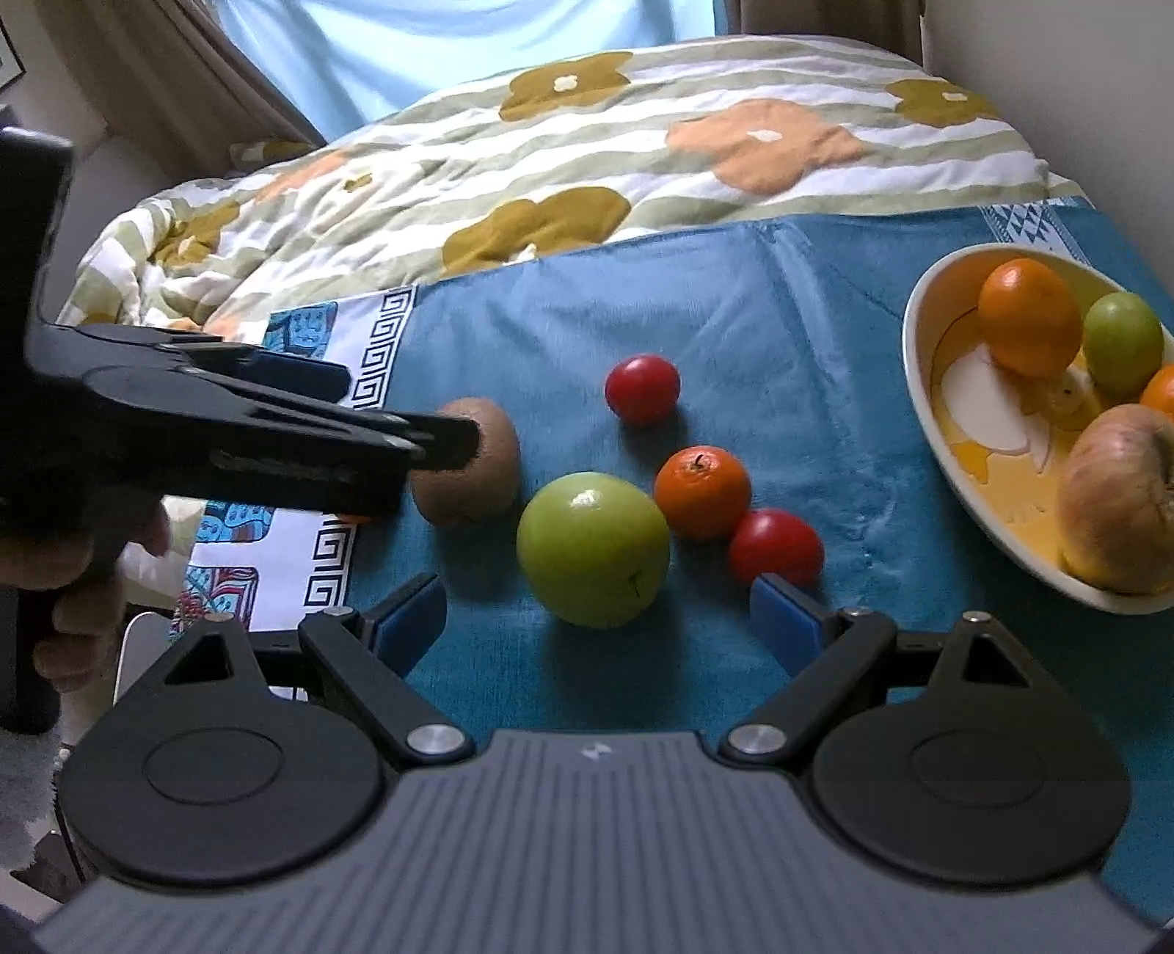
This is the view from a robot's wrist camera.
Between the blue curtain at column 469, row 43 and the cream bowl, the object deeper in the scene is the blue curtain.
By my estimate, the green apple is 0.17 m from the camera.
Going straight from the blue curtain to the green apple at column 594, row 548 covers 1.53 m.
In reality, the green apple is 0.05 m wide.
